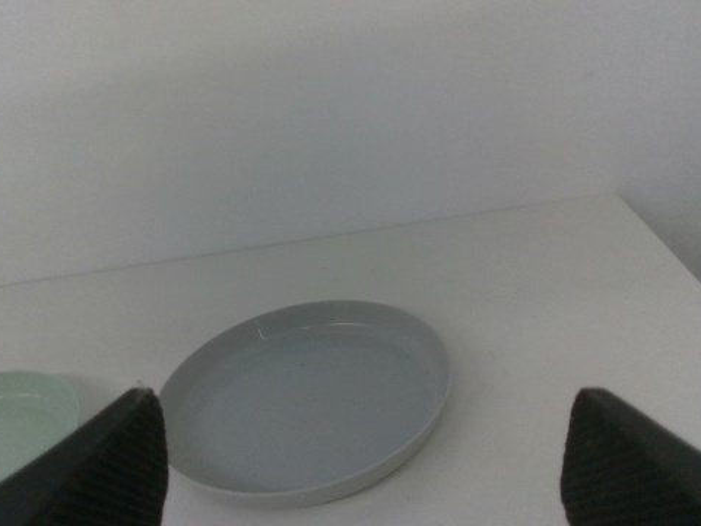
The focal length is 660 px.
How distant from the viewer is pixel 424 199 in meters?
0.64

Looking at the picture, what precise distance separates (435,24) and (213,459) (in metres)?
0.39

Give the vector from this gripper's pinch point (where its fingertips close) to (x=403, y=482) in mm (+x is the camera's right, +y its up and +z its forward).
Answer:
(25, -85, 232)

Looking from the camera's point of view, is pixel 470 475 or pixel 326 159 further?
pixel 326 159

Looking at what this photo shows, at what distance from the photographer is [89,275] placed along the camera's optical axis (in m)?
0.66

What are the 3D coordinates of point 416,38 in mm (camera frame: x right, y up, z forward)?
(57, 191, 567)

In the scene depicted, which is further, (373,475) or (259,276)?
(259,276)

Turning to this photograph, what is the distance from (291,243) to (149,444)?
1.783ft

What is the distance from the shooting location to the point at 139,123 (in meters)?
0.60

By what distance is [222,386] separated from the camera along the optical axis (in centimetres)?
44.0

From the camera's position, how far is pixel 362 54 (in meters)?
0.57

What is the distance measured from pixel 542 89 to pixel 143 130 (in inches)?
14.19

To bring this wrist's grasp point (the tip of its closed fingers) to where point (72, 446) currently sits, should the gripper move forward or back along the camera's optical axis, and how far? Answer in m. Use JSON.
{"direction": "back", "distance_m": 0.027}

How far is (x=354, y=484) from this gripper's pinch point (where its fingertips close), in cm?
23.5

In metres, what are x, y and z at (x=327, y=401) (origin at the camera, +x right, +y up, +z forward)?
(-0.014, -0.087, 0.416)

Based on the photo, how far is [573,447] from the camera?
0.379 ft

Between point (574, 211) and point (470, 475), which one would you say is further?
point (574, 211)

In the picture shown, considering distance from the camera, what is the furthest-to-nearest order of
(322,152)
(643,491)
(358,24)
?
(322,152), (358,24), (643,491)

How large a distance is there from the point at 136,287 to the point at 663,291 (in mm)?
443

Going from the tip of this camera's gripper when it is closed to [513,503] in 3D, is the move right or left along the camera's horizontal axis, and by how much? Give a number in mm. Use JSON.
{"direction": "right", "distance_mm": 77}

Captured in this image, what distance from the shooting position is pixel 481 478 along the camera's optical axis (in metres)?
0.35

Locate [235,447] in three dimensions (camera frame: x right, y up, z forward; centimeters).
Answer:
(-6.7, -10.9, 38.8)

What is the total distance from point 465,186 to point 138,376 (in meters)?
0.34

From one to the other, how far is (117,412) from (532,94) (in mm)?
551

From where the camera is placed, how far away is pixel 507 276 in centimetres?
52.7

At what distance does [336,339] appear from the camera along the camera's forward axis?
1.548ft

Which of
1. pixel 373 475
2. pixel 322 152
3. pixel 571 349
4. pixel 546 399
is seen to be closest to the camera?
pixel 373 475
